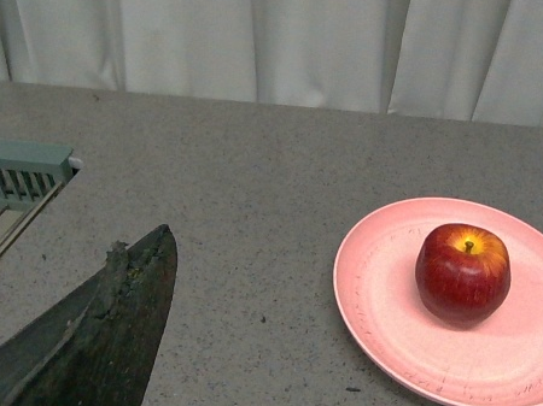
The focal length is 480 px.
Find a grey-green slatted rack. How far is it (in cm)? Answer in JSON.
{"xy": [3, 172], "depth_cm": 61.2}
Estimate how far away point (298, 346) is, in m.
0.391
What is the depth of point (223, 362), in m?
0.376
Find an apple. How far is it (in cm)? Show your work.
Location: (461, 274)
Edge pixels: (462, 223), (462, 322)
Size in the image = 322 - 223 = 99 px
True size ≈ 7.9 cm
Depth = focal length × true size / size in the image = 480 × 7.9 / 99 = 38.3 cm
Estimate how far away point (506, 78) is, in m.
0.681
